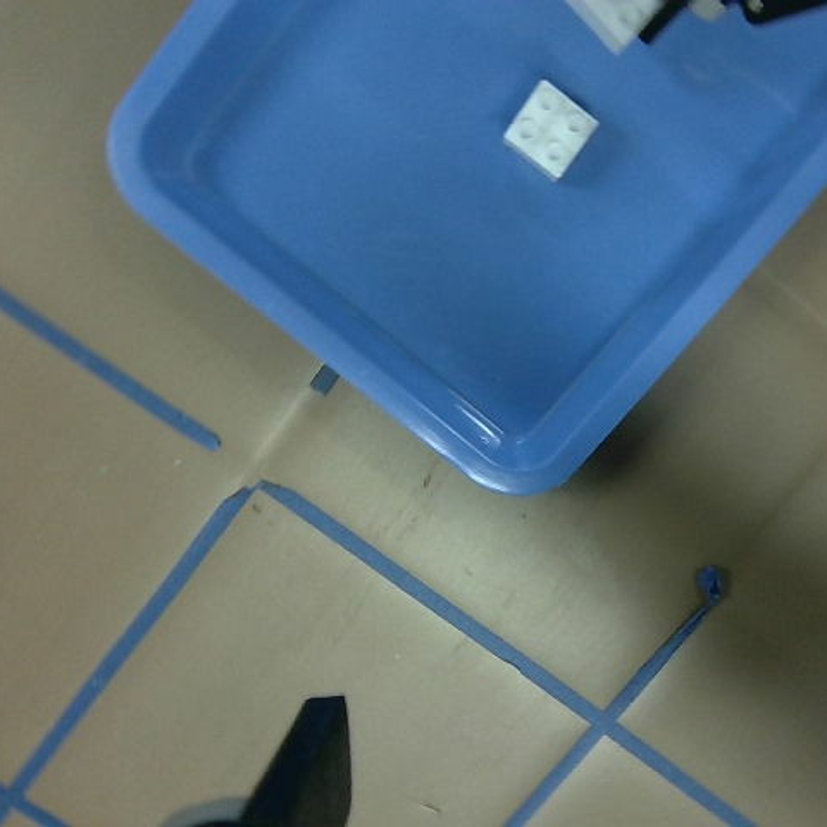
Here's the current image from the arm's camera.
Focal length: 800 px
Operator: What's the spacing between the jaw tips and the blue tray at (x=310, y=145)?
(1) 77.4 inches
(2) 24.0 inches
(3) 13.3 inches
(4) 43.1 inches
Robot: (3)
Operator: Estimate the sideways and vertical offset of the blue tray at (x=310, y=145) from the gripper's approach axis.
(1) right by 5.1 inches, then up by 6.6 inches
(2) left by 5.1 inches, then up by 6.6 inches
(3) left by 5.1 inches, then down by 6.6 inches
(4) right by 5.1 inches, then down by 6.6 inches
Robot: (2)
